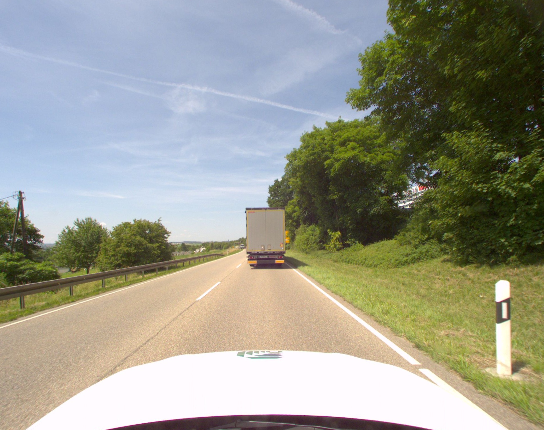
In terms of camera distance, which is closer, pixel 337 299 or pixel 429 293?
pixel 337 299

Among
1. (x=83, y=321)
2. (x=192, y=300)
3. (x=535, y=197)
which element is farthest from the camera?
(x=535, y=197)

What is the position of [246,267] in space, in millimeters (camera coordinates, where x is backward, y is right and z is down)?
(-19273, -1794, 3659)

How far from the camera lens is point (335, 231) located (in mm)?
29466

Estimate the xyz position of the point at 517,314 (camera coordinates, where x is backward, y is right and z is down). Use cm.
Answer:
(-611, 523, 212)

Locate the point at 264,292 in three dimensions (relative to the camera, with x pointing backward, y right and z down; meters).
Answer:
(-8.96, -0.26, 2.51)

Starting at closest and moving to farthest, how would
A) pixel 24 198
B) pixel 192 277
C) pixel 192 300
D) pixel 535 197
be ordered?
pixel 192 300 < pixel 535 197 < pixel 192 277 < pixel 24 198

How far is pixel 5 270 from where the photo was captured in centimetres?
2015

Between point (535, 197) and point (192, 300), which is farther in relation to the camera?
point (535, 197)

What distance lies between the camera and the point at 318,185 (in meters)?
29.4

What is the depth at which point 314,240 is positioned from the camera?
116ft

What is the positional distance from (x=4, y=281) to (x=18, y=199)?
8630mm

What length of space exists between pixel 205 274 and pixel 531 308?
13164 millimetres

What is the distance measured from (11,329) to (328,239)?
2836 cm

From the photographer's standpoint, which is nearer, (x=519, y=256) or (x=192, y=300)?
(x=192, y=300)

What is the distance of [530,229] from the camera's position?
33.1ft

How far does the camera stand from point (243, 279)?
41.7 feet

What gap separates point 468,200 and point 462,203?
1.04 ft

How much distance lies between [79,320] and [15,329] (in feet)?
3.78

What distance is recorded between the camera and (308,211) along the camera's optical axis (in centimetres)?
4664

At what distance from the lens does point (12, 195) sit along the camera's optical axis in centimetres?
2432

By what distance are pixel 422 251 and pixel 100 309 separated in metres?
15.2

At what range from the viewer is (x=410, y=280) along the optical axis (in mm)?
11678
